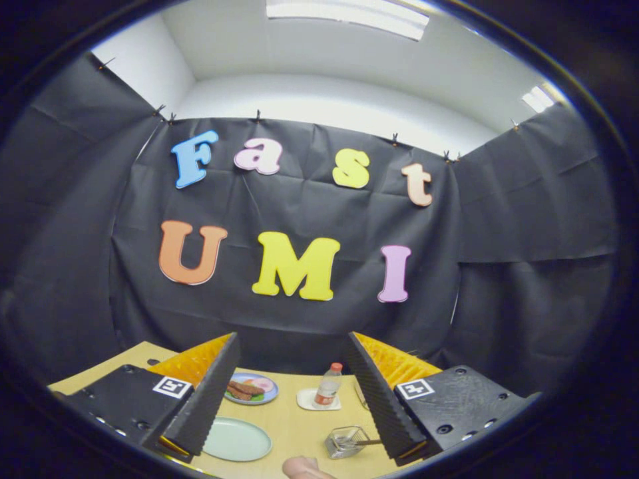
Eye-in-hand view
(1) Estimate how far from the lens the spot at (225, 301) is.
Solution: Around 79 cm
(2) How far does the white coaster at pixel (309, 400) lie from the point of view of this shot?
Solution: Around 49 cm
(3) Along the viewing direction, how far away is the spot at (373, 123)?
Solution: Around 118 cm
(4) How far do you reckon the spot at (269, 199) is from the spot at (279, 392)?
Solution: Around 88 cm
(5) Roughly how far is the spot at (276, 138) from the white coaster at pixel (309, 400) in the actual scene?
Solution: Around 133 cm
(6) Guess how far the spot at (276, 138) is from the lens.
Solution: Around 100 cm
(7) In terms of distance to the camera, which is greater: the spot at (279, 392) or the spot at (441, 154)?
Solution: The spot at (441, 154)
